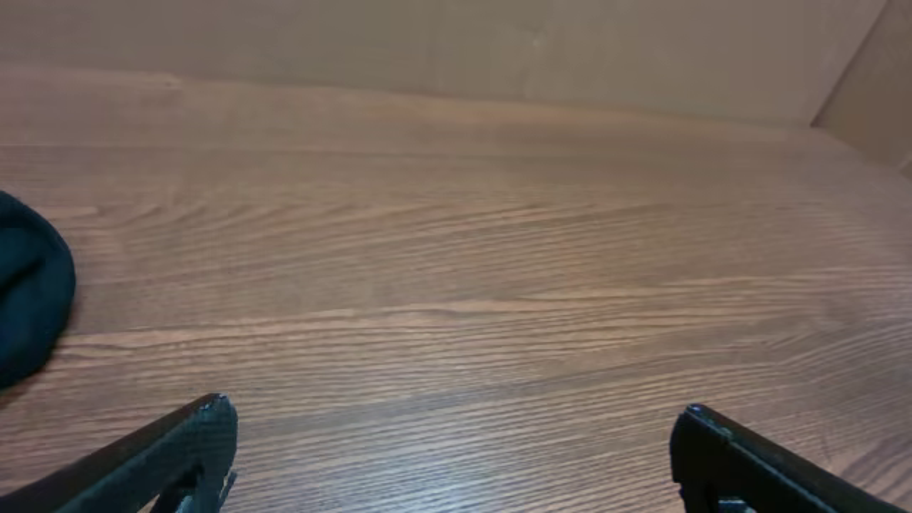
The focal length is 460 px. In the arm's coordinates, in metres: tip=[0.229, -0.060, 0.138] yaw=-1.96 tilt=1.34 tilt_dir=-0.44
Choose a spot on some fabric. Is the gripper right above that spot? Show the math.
Fabric: at (36, 261)
Going straight down, the gripper lands: below the image
Error right in the image ~ -0.203 m
Error up in the image ~ 0.134 m
Image right, in the arm's axes = (cos(yaw), sin(yaw)) = (cos(-1.96), sin(-1.96)) = (-0.379, -0.925)
Image up, in the arm's axes = (-sin(yaw), cos(yaw)) = (0.925, -0.379)
Move = error right * image right + error up * image up = -0.203 * (-0.379, -0.925) + 0.134 * (0.925, -0.379) = (0.201, 0.137) m
Goal = tip + move = (0.229, -0.060) + (0.201, 0.137) = (0.430, 0.077) m
Length of the move = sqrt(0.201**2 + 0.137**2) = 0.243 m
Lined up (within 0.02 m)? 0.243 >= 0.02, so no
